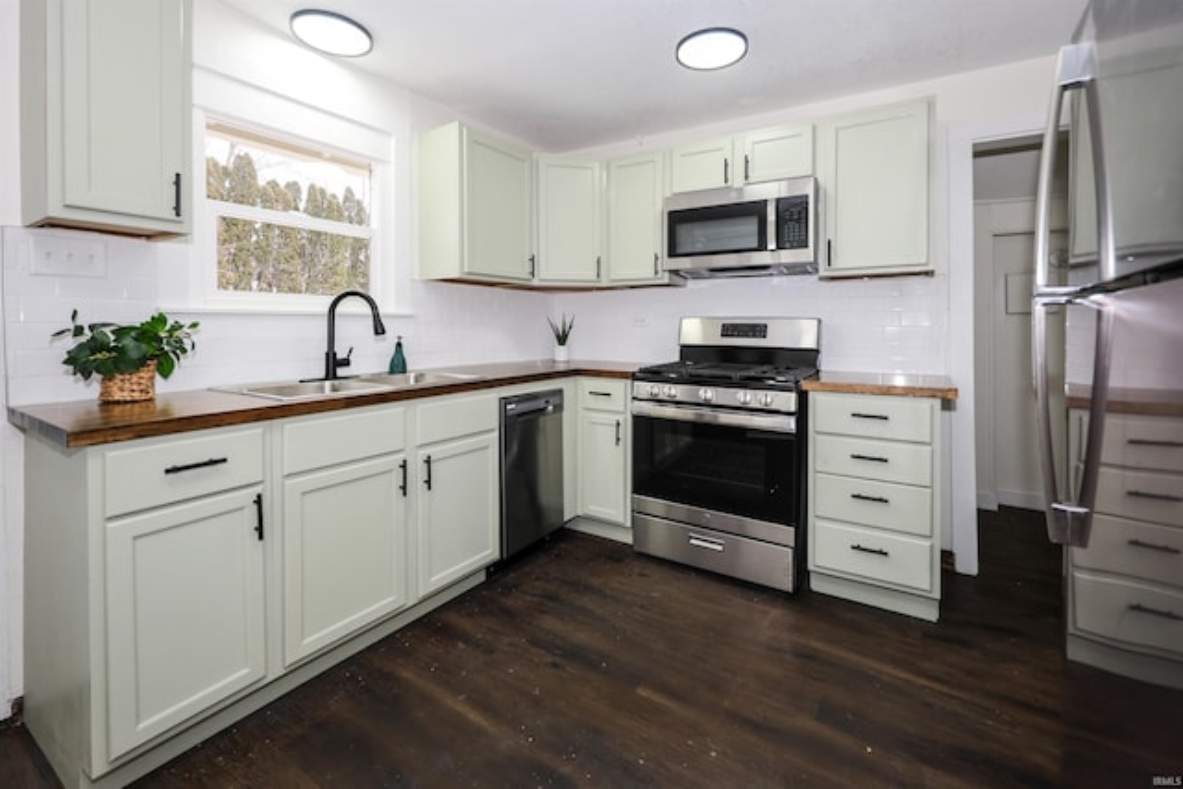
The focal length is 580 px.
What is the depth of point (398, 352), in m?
2.920
